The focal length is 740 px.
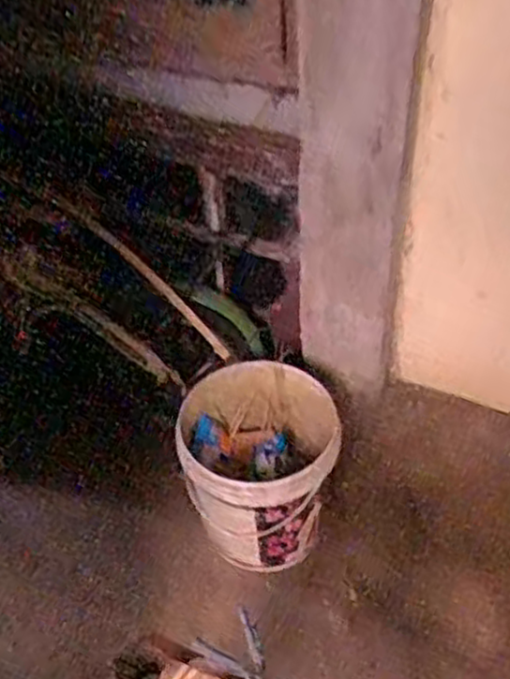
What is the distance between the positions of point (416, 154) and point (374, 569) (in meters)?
0.812

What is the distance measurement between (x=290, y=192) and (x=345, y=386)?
52.0 cm

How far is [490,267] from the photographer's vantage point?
1594 mm

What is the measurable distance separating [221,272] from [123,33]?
458 millimetres

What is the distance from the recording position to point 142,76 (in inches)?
59.94

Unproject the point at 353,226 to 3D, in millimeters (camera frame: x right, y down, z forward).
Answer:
(194, -207, 1521)

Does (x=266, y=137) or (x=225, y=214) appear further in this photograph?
(x=225, y=214)

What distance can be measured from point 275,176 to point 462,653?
3.459 feet

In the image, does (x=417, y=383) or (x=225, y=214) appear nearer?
(x=225, y=214)

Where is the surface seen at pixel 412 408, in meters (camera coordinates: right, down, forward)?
(0.393, 0.177, 1.837)

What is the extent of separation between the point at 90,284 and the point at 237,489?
0.592m

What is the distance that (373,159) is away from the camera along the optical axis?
4.584ft

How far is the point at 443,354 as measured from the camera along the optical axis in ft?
5.736

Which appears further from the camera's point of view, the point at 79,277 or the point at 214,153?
the point at 79,277

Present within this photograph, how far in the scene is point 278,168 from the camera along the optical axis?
145.6 centimetres

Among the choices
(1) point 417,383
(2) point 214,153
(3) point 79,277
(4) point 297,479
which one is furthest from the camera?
(1) point 417,383

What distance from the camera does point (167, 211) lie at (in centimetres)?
158.9

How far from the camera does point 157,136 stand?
58.78 inches

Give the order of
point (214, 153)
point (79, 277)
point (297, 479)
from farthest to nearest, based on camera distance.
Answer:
point (79, 277) → point (214, 153) → point (297, 479)

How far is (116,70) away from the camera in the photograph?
1.520 meters

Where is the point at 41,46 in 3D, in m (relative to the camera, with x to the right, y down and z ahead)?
(-0.381, -0.506, 1.500)

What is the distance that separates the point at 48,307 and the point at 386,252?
0.721 metres

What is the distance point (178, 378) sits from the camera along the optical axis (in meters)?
1.678
